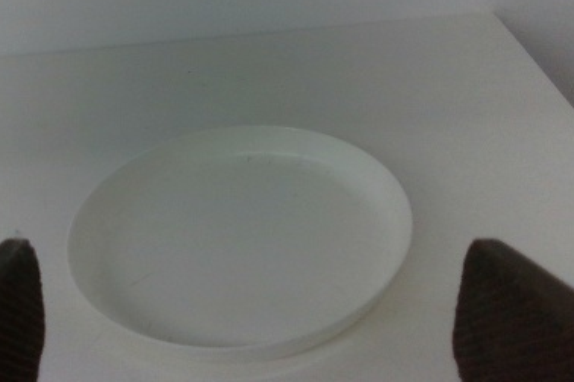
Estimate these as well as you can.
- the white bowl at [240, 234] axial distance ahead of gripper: 23 cm
